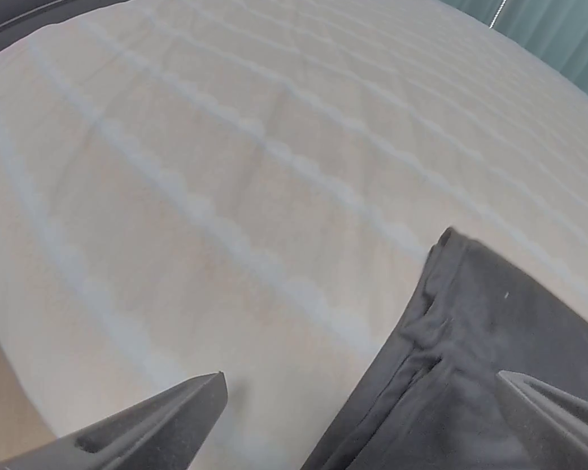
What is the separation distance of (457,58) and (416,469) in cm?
60.3

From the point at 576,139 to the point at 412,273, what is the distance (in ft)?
1.709

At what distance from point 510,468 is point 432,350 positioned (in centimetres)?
8.7

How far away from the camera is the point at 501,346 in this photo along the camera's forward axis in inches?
5.33

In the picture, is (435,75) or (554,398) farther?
(435,75)

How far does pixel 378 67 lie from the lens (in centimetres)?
33.3

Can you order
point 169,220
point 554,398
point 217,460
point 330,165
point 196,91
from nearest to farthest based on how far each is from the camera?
1. point 554,398
2. point 217,460
3. point 169,220
4. point 330,165
5. point 196,91

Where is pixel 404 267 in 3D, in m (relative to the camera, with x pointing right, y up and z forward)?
(0.070, -0.021, 0.177)

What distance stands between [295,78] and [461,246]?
0.765ft

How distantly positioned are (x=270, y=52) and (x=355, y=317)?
307 millimetres

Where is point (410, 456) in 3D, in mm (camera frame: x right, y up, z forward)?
(48, -101, 105)

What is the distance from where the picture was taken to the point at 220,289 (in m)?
0.156

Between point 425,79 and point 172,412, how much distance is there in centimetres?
42.7

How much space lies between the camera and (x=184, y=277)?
0.515 feet

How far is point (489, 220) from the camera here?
209 mm

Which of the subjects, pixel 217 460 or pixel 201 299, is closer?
pixel 217 460

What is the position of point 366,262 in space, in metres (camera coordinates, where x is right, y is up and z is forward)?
(0.044, -0.017, 0.176)

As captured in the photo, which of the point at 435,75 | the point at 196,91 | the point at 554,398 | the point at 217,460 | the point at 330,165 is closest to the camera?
the point at 554,398

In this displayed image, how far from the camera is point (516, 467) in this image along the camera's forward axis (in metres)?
0.105

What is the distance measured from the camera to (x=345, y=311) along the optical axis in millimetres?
157

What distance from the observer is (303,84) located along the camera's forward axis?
277 mm

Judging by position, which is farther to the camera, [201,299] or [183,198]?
[183,198]

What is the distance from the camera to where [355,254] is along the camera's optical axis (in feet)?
0.583
